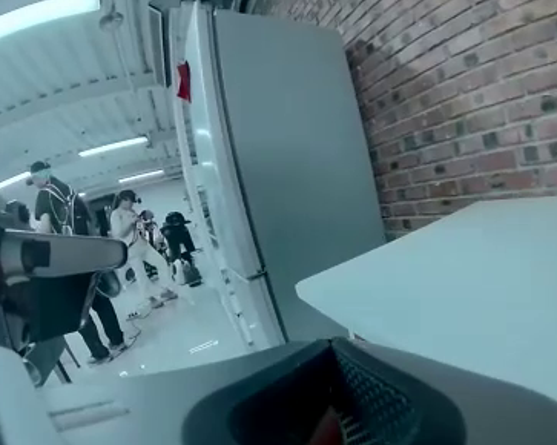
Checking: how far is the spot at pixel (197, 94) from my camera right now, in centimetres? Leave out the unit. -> 68.9
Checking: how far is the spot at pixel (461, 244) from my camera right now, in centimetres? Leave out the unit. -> 28.0
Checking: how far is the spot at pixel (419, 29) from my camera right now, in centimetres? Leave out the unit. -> 52.0
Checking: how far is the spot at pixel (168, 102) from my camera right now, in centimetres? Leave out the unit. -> 335.3
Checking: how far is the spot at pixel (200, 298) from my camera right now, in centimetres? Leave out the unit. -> 293.5
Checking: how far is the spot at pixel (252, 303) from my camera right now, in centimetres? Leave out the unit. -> 66.3
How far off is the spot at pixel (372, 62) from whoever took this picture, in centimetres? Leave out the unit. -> 74.0
